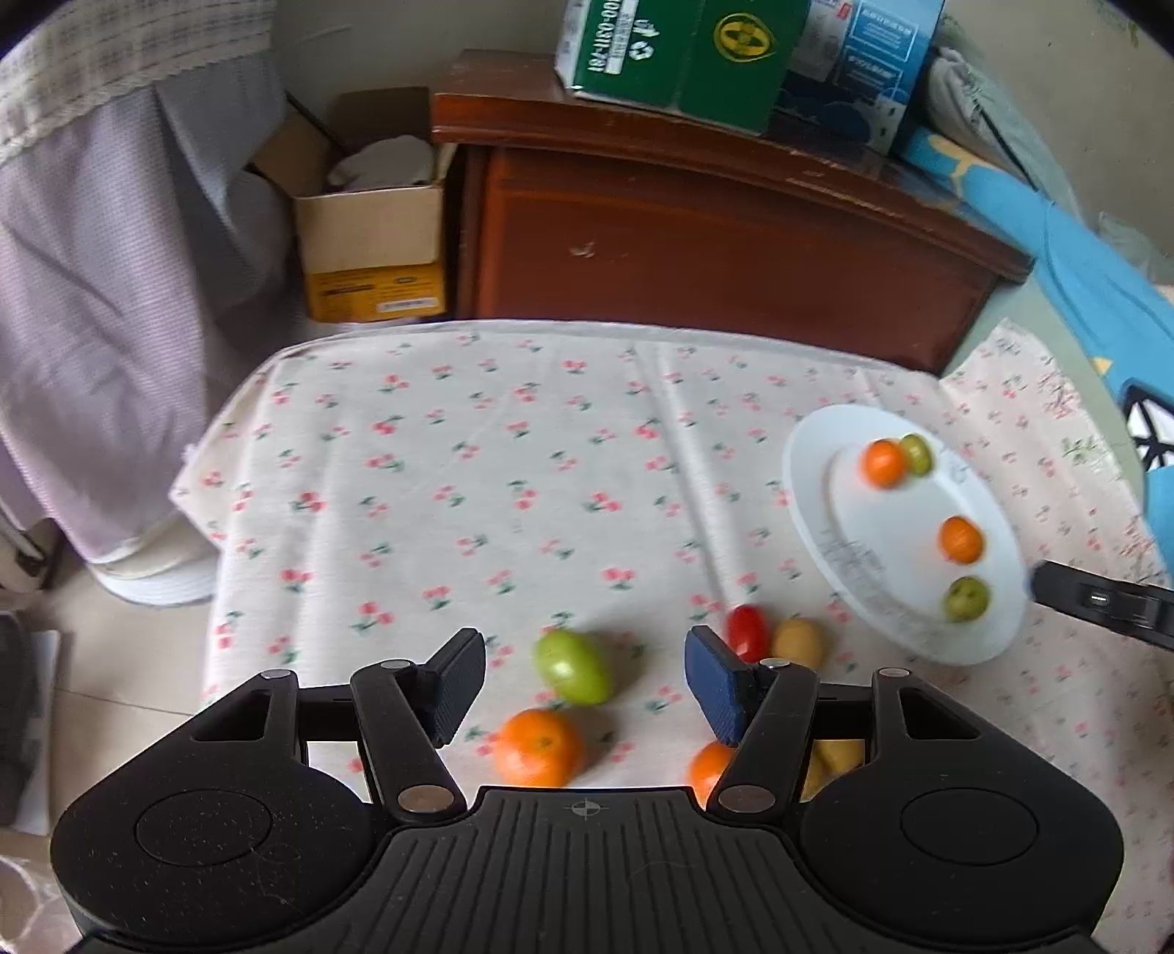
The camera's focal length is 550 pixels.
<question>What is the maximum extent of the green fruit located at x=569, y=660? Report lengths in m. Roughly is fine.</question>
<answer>The estimate for the length of the green fruit located at x=569, y=660 is 0.03 meters.</answer>
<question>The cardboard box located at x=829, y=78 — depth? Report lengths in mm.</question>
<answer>Relative to the camera, the cardboard box located at x=829, y=78 sits at a depth of 392 millimeters.</answer>
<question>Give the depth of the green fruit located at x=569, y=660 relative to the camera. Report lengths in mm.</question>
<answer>Looking through the camera, the green fruit located at x=569, y=660 is about 208 millimeters away.</answer>
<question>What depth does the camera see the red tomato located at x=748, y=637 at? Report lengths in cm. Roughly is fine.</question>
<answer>The distance from the camera to the red tomato located at x=748, y=637 is 24 centimeters.</answer>
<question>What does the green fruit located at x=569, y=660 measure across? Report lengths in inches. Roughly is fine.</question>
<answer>A grasp on the green fruit located at x=569, y=660 requires a jaw opening of about 1 inch.</answer>
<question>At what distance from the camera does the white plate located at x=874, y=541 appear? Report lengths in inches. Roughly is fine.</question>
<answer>The distance between the lens and the white plate located at x=874, y=541 is 12 inches.</answer>
